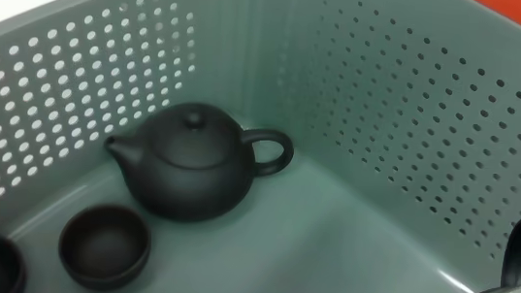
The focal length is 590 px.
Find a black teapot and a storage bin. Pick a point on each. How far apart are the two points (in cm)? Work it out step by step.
Black teapot: pixel (189, 167), depth ≈ 32.9 cm
Storage bin: pixel (329, 13), depth ≈ 32.1 cm
Difference in the image plane ≈ 11.5 cm
Depth difference = 32.9 − 32.1 = 0.8 cm
Total distance = √(difference in the image plane² + depth difference²) = √(11.5² + 0.8²) = 11.5 cm
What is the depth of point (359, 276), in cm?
34.7
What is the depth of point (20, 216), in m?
0.343
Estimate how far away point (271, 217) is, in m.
0.369
